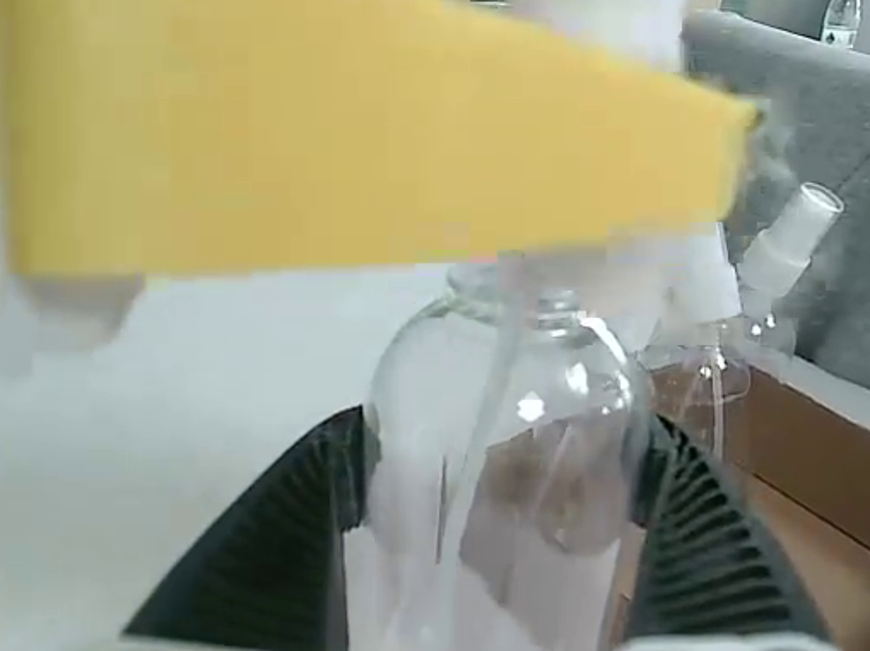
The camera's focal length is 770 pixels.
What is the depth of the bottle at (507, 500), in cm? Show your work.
Physical size ~ 4.2 cm
Opposite edges: (370, 481), (628, 517)
Apparent size = sqrt((628 - 370)**2 + (517 - 481)**2) = 260 px
Distance = focal length * physical size / apparent size = 770 * 4.2 / 260 = 12.4 cm
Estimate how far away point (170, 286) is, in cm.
45.9
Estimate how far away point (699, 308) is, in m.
0.26
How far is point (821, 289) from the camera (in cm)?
47.6
